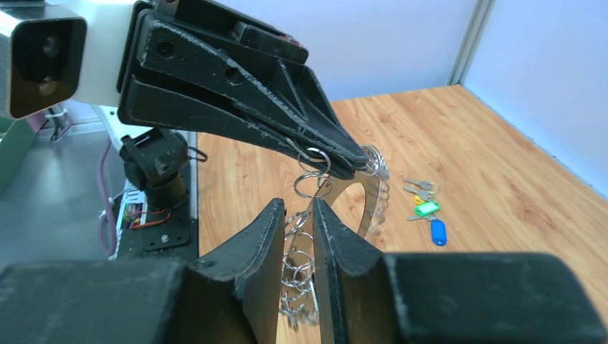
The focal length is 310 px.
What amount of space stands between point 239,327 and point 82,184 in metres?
0.640

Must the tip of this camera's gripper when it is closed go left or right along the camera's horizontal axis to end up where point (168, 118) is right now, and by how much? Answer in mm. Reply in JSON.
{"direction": "left", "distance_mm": 62}

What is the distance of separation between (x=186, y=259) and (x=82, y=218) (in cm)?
21.0

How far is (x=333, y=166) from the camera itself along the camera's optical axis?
166 mm

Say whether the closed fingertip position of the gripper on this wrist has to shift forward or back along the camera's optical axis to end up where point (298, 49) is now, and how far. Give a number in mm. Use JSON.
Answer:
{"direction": "forward", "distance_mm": 44}

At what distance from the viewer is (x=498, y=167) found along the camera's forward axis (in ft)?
1.984

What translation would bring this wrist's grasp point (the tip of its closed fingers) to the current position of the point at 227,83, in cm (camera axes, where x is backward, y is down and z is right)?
(-0.2, -6.1, -3.0)

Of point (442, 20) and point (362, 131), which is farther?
point (442, 20)

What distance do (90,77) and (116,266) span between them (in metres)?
0.154

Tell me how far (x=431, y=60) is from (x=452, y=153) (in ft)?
1.078

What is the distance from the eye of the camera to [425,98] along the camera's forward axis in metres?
0.794

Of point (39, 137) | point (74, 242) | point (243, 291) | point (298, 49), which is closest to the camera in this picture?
point (243, 291)

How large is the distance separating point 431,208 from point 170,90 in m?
0.482

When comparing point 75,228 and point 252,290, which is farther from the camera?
point 75,228

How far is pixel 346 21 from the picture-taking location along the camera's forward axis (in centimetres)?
70.6

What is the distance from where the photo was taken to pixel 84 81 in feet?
0.493

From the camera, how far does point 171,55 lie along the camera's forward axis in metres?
0.141

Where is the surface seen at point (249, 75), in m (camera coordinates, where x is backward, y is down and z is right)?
(-0.152, -0.047, -0.026)

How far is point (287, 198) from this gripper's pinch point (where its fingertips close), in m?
0.399

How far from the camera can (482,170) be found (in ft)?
1.969

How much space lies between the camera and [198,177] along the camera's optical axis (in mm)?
585

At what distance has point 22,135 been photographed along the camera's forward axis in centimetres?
61.6

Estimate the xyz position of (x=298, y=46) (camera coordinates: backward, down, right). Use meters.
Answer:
(-0.192, -0.078, -0.001)

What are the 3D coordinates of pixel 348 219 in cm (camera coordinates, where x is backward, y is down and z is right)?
(-51.4, 8.2, 8.0)

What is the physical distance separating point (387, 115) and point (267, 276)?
70.2 cm

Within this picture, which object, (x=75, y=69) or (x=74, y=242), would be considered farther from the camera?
(x=74, y=242)

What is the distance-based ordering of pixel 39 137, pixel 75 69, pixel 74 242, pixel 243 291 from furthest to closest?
1. pixel 39 137
2. pixel 74 242
3. pixel 75 69
4. pixel 243 291
